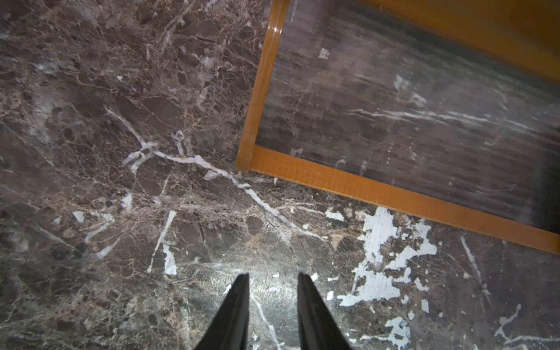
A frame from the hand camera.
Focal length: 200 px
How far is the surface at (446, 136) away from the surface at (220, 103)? approximately 24.0cm
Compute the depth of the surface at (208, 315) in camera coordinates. approximately 18.1cm
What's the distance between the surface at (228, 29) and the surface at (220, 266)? approximately 20.6cm
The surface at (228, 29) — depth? approximately 18.1cm
